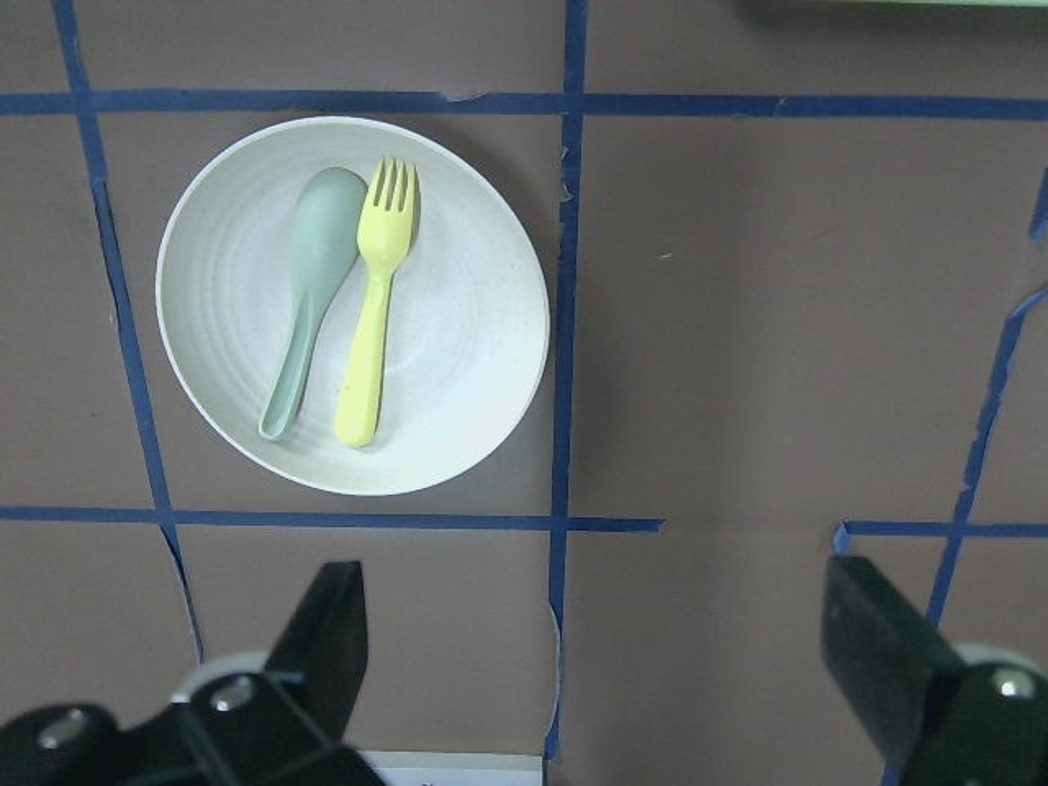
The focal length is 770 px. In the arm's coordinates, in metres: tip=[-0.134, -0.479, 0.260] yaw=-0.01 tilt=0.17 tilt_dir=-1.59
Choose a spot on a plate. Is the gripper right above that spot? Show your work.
Plate: pixel (467, 343)
Spot straight below the gripper: (569, 281)
Gap right in the image: about -0.055 m
Gap up in the image: about -0.032 m
Image right, in the arm's axes = (cos(yaw), sin(yaw)) = (cos(-0.01), sin(-0.01)) = (1.000, -0.010)
Image up, in the arm's axes = (-sin(yaw), cos(yaw)) = (0.010, 1.000)
Move = gap right * image right + gap up * image up = -0.055 * (1.000, -0.010) + (-0.032) * (0.010, 1.000) = (-0.055, -0.031) m
Target = tip + move = (-0.134, -0.479) + (-0.055, -0.031) = (-0.189, -0.510) m
Distance to move = sqrt((-0.055)^2 + (-0.031)^2) = 0.063 m
Lined up (within 0.02 m)? 0.063 >= 0.02, so no
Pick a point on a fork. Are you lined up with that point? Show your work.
Fork: pixel (387, 220)
Spot straight below the gripper: (569, 281)
Gap right in the image: about -0.088 m
Gap up in the image: about 0.037 m
Image right, in the arm's axes = (cos(yaw), sin(yaw)) = (cos(-0.01), sin(-0.01)) = (1.000, -0.010)
Image up, in the arm's axes = (-sin(yaw), cos(yaw)) = (0.010, 1.000)
Move = gap right * image right + gap up * image up = -0.088 * (1.000, -0.010) + 0.037 * (0.010, 1.000) = (-0.088, 0.038) m
Target = tip + move = (-0.134, -0.479) + (-0.088, 0.038) = (-0.222, -0.441) m
Distance to move = sqrt((-0.088)^2 + 0.038^2) = 0.096 m
Lined up (within 0.02 m)? 0.096 >= 0.02, so no
